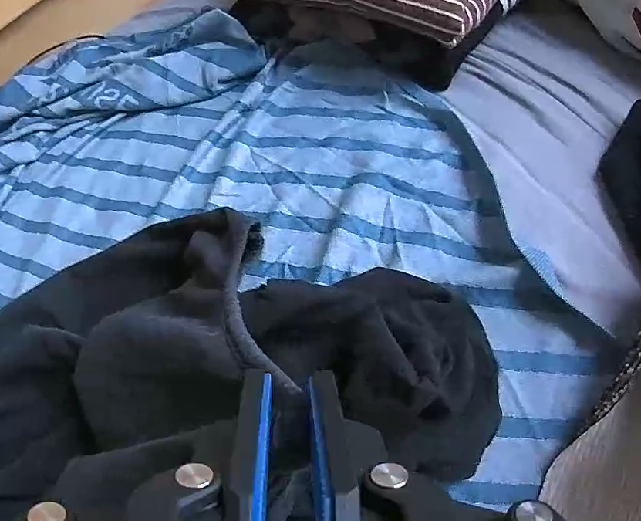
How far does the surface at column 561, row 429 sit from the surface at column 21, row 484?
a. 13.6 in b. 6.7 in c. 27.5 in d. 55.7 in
a
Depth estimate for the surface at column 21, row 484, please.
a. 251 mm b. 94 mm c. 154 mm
a
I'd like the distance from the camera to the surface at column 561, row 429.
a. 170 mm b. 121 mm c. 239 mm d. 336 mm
c
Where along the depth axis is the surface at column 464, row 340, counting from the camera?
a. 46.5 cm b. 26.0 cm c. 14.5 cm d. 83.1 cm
b
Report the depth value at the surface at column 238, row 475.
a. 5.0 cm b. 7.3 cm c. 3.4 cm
b
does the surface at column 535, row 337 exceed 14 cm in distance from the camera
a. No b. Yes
b
